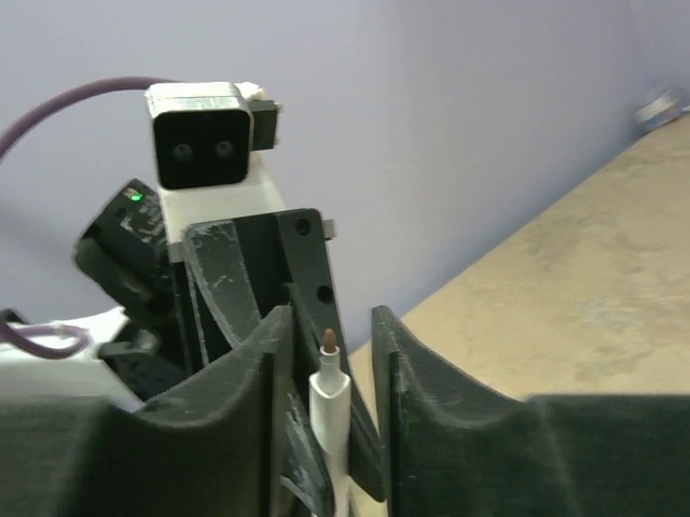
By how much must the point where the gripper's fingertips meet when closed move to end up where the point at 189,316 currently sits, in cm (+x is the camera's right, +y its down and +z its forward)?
(-6.7, 0.8, 6.2)

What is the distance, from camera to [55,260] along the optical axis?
625mm

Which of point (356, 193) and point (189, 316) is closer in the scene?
point (189, 316)

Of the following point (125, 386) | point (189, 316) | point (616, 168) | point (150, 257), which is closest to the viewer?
point (189, 316)

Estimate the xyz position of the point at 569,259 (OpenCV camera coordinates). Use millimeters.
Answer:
(301, 1, 628)

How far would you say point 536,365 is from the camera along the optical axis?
53.3 centimetres

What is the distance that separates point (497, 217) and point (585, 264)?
0.191m

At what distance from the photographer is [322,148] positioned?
662mm

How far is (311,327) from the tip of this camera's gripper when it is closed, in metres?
0.040

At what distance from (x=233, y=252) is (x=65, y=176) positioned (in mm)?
519

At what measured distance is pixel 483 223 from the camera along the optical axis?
767mm

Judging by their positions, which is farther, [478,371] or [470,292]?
[470,292]

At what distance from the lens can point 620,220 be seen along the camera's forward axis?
2.052 ft

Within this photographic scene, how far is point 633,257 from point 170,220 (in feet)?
1.834

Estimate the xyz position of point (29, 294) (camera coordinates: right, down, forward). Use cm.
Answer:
(-43.9, 5.0, 63.3)

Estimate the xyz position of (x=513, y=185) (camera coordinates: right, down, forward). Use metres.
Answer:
(0.271, -0.117, 0.755)

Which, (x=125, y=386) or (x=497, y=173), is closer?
(x=125, y=386)

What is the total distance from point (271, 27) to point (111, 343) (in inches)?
17.67

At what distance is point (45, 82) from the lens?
552 millimetres

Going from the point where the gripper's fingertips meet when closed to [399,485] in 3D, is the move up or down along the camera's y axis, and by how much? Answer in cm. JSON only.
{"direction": "down", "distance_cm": 2.0}

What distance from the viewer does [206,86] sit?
20.1 cm

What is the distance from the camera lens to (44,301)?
0.641 metres

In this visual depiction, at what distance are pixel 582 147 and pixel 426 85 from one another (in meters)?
0.294

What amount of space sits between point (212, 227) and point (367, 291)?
57.6 cm

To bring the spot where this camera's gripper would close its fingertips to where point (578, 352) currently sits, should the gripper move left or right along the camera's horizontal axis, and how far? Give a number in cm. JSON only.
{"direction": "right", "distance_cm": 26.2}

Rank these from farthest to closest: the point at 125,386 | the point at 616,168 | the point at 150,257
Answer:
1. the point at 616,168
2. the point at 125,386
3. the point at 150,257

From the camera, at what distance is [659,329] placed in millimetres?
481
